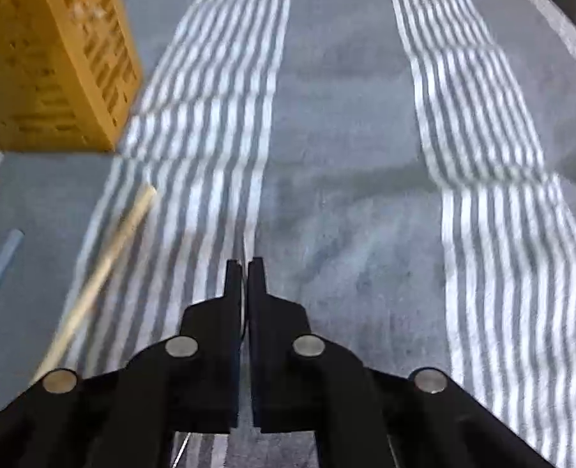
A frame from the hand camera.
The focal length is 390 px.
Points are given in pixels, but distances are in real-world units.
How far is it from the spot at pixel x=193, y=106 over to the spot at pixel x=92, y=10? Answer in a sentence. They're about 8.8 cm apart.
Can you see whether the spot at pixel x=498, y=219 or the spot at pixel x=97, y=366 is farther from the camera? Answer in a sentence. It would be the spot at pixel x=498, y=219.
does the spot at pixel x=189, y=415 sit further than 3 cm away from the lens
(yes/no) Yes.
